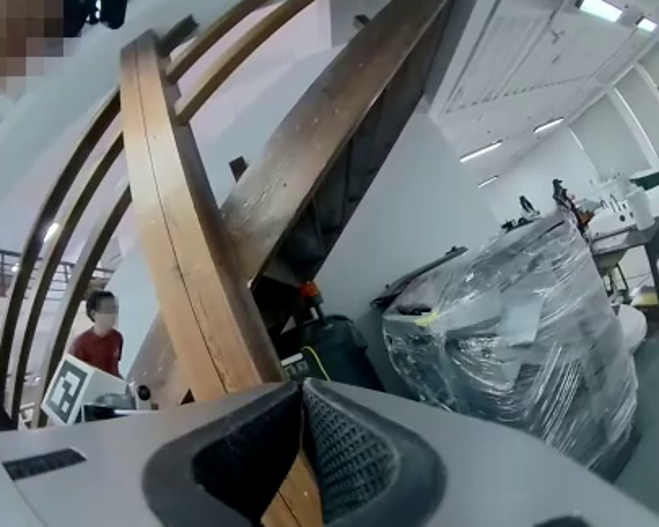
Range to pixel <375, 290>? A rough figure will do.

around 199 cm

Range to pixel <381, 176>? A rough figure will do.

around 219 cm

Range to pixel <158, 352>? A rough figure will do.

around 57 cm

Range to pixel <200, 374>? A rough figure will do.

around 42 cm

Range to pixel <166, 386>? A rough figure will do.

around 56 cm

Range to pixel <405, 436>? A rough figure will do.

around 6 cm

